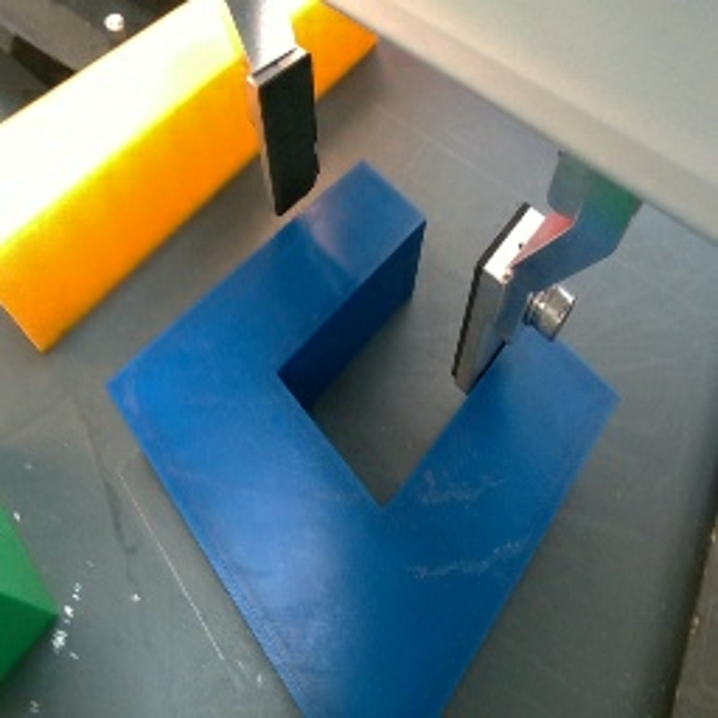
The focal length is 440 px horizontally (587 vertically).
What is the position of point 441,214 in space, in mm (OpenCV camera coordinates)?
(39, -47, 188)

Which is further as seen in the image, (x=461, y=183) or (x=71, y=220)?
(x=461, y=183)

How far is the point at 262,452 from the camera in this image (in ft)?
0.394

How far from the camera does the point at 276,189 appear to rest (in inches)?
6.61

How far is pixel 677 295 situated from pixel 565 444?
0.093m

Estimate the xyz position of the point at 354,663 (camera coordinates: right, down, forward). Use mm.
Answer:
(1, 53, 100)

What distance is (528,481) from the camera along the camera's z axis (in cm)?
12.0

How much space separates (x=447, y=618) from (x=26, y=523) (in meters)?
0.124

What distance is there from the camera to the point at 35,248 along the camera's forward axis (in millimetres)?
135

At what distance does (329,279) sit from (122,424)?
78 mm

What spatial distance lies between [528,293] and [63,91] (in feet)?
0.539

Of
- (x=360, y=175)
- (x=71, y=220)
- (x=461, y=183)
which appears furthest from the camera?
(x=461, y=183)

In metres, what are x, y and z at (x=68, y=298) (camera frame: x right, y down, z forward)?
(-0.099, -0.016, 0.152)

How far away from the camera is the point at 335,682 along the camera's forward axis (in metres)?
0.099

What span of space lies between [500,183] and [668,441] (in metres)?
0.103

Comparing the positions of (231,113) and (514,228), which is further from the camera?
(231,113)

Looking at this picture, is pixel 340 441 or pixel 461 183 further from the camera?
pixel 461 183

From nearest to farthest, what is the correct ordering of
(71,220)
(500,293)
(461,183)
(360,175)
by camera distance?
(500,293)
(71,220)
(360,175)
(461,183)

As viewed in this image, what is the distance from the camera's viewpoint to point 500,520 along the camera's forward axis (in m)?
0.115

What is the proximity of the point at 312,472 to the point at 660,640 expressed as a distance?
10.5 cm

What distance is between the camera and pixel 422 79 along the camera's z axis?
0.745 ft

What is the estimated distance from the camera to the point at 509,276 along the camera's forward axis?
111 mm

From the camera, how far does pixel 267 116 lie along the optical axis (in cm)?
15.4
